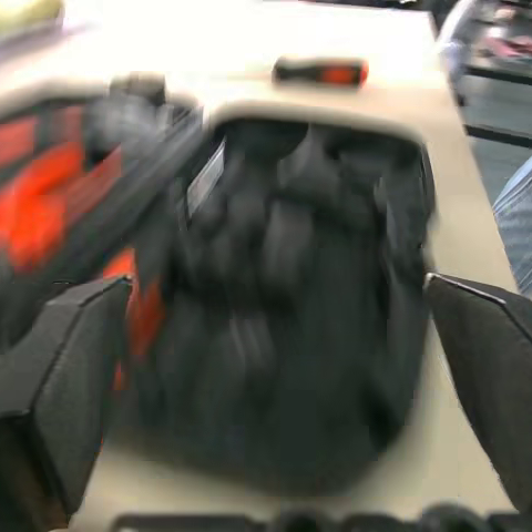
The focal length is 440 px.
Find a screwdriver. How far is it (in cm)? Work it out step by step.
Pixel: (341, 72)
Opposite edges: (273, 72), (367, 73)
Size in the image = sqrt((367 - 273)^2 + (73 - 72)^2) = 94 px
Actual size ≈ 9.2 cm
Depth = focal length * actual size / size in the image = 440 * 9.2 / 94 = 43.1 cm
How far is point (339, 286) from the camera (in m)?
0.20
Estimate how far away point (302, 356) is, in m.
0.17
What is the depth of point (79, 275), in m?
0.18
